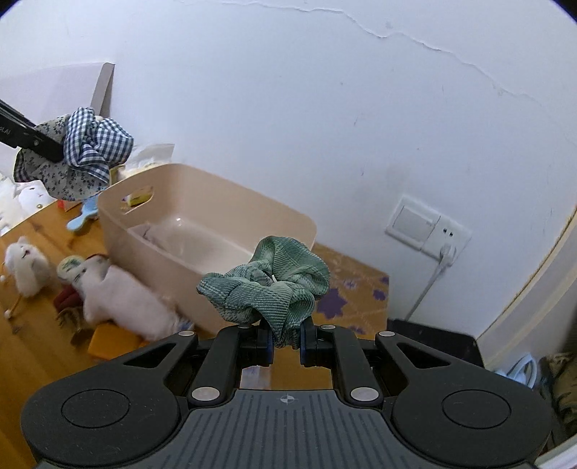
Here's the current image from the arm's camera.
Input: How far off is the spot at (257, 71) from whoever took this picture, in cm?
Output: 46.2 cm
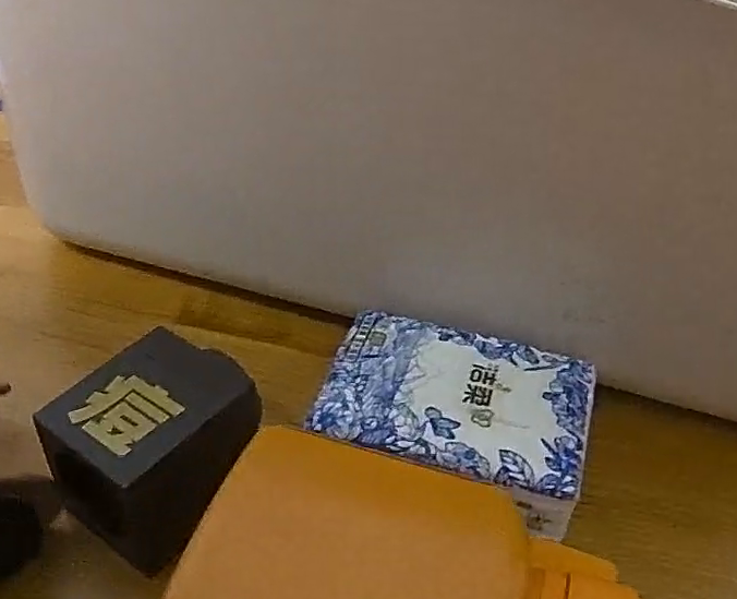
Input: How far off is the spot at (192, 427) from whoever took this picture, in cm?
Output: 16.6 cm
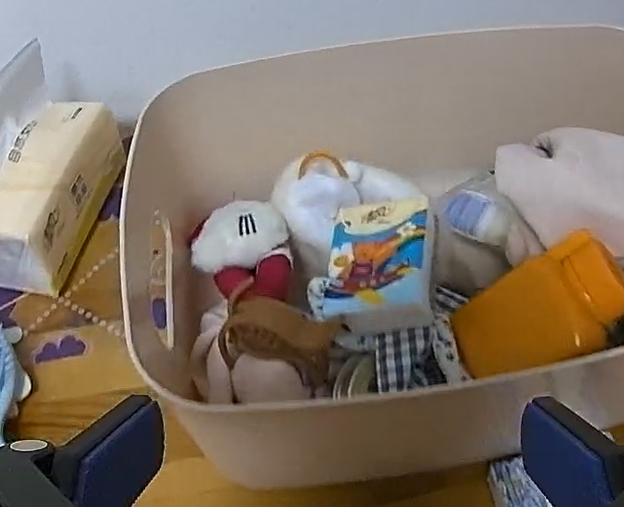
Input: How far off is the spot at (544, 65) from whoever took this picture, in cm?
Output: 40.3 cm
